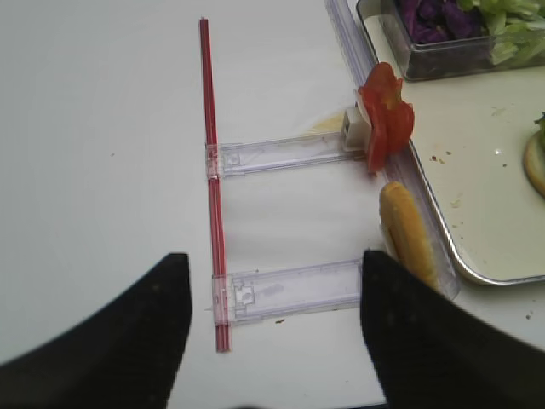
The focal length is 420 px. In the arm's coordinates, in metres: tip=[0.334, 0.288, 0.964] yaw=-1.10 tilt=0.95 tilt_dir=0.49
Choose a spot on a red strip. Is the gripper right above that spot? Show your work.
Red strip: pixel (215, 187)
Where the gripper would land: (282, 386)
Error right in the picture ≈ -0.059 m
Error up in the picture ≈ 0.170 m
Picture right, in the arm's axes = (cos(yaw), sin(yaw)) = (cos(-1.10), sin(-1.10)) = (0.454, -0.891)
Picture up, in the arm's axes = (-sin(yaw), cos(yaw)) = (0.891, 0.454)
Move = error right × picture right + error up × picture up = -0.059 × (0.454, -0.891) + 0.170 × (0.891, 0.454) = (0.125, 0.130) m
Goal = tip + move = (0.334, 0.288) + (0.125, 0.130) = (0.459, 0.418) m
Distance to move = √(0.125² + 0.130²) = 0.180 m
Lined up (within 0.02 m)? 0.180 ≥ 0.02, so no
